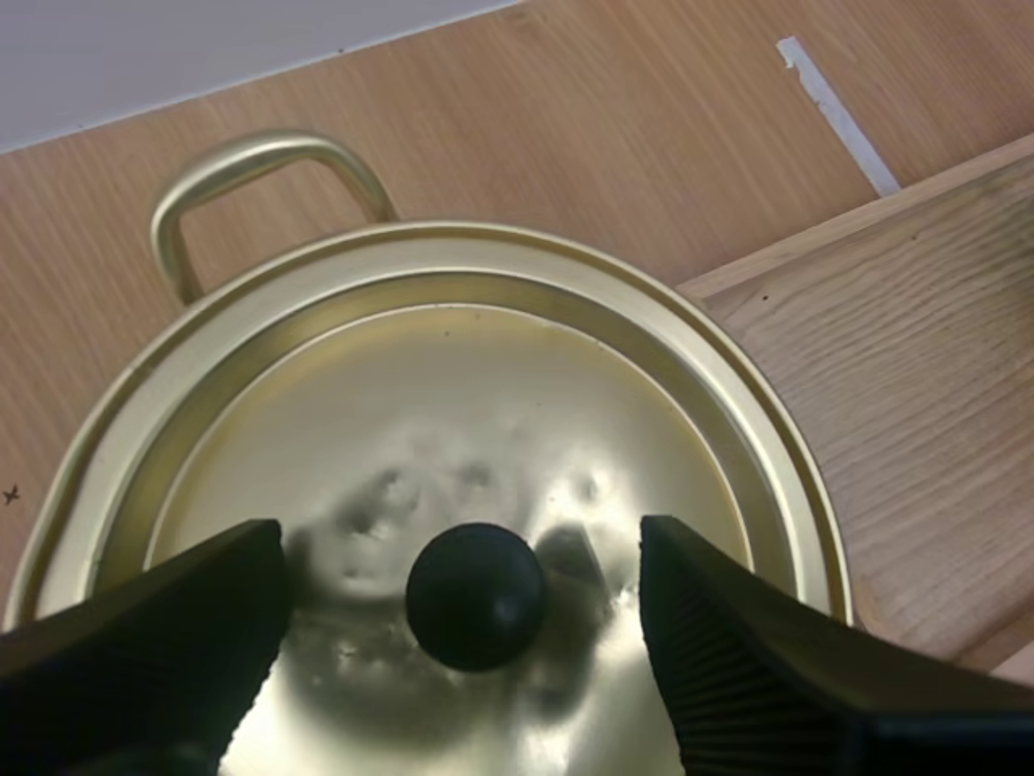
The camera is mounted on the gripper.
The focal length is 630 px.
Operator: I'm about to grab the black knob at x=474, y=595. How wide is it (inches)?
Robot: 1.0
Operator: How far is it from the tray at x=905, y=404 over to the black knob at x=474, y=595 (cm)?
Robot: 19.7
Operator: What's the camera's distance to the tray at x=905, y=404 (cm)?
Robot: 23.0
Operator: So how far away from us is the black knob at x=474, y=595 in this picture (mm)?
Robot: 105
